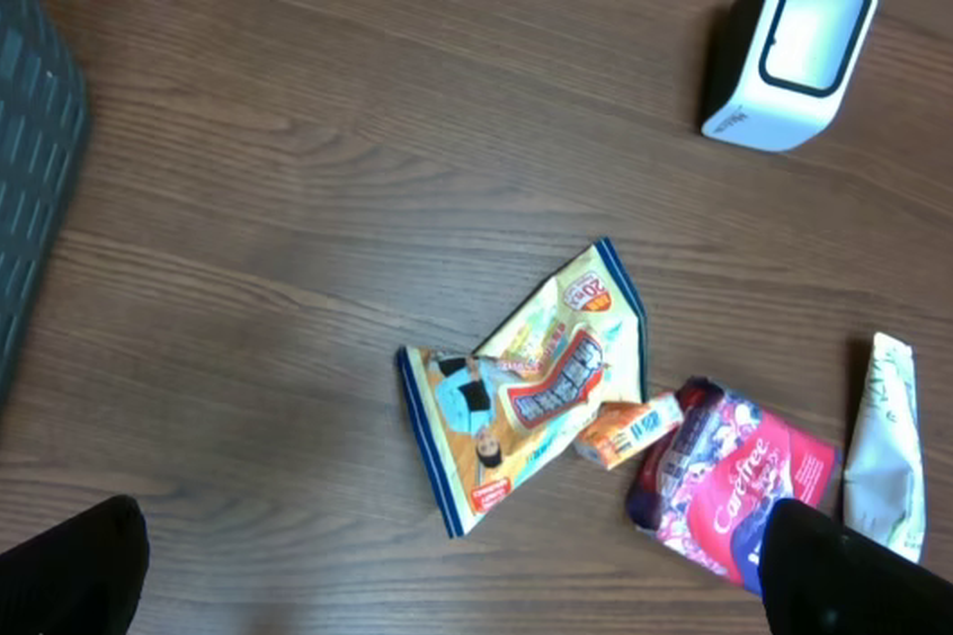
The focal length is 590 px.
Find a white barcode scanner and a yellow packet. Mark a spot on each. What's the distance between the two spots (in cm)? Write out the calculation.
White barcode scanner: at (788, 42), depth ≈ 43.2 cm
Yellow packet: at (504, 402), depth ≈ 41.9 cm
Offset in the image plane ≈ 34.2 cm
Depth offset = 43.2 - 41.9 = 1.3 cm
Distance = sqrt(offset in the image plane^2 + depth offset^2) = sqrt(34.2^2 + 1.3^2) = 34.2 cm
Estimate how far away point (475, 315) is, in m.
0.47
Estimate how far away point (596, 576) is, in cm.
48.0
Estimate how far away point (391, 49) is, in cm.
45.8
